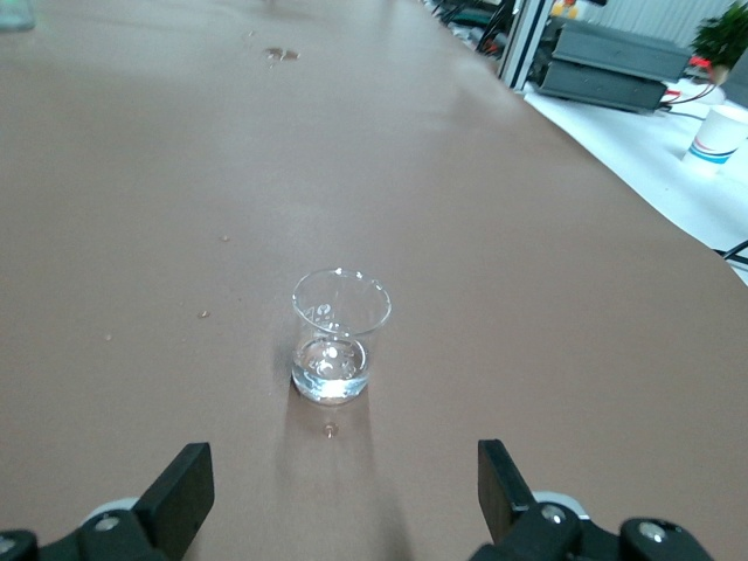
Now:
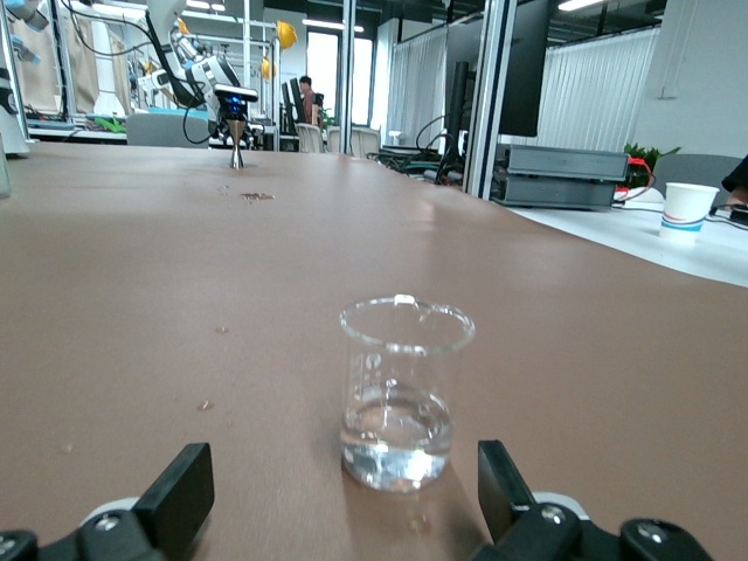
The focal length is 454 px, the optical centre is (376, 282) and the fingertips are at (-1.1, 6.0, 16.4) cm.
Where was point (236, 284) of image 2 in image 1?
[244, 183]
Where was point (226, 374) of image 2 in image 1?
[222, 286]
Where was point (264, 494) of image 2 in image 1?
[234, 394]
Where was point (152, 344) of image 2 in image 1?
[167, 246]
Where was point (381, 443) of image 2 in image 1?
[318, 374]
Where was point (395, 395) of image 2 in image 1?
[335, 335]
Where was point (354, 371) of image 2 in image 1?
[307, 317]
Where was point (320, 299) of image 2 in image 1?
[316, 210]
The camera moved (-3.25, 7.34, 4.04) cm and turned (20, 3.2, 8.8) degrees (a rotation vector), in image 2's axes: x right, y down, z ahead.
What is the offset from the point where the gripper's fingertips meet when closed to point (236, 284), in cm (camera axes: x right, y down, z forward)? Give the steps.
Same point in image 1: (244, 183)
Lens distortion: small
With the camera's turn undone = (244, 183) rotated by (-20, -3.2, -8.8) degrees = (215, 366)
Shift in y = 366 - 284 = 82 px
Pixels from centre = 366 - 282 = 84 px
Depth = (focal length * move down - pixels from centre * move ahead) / shift = (454 * 7.34 - 84 * 4.04) / 82 = (3332.36 - 339.36) / 82 = 2993 / 82 = 36.5 cm
Right of the camera = (x - centre x) * depth / focal length = (236 - 376) * 36.5 / 454 = -11.3 cm
Down from the camera = (y - centre y) * depth / focal length = (284 - 282) * 36.5 / 454 = 0.2 cm
Offset = (right, down, depth) - fingertips = (-11.3, 0.2, 36.5) - (-1.1, 6.0, 16.4) = (-10.2, -5.8, 20.1) cm
Between the fingers? no
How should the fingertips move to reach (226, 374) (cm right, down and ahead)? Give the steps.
Same point in image 1: (222, 286)
Lens distortion: small
With the camera's turn undone = (222, 286) rotated by (-20, -3.2, -8.8) degrees = (195, 482)
Shift in y = 482 - 374 = 108 px
Pixels from centre = 482 - 282 = 200 px
Depth = (focal length * move down - pixels from centre * move ahead) / shift = (454 * 7.34 - 200 * 4.04) / 108 = (3332.36 - 808) / 108 = 2524.36 / 108 = 23.4 cm
Right of the camera = (x - centre x) * depth / focal length = (226 - 376) * 23.4 / 454 = -7.7 cm
Down from the camera = (y - centre y) * depth / focal length = (374 - 282) * 23.4 / 454 = 4.7 cm
Offset = (right, down, depth) - fingertips = (-7.7, 4.7, 23.4) - (-1.1, 6.0, 16.4) = (-6.6, -1.3, 7.0) cm
Between the fingers? no
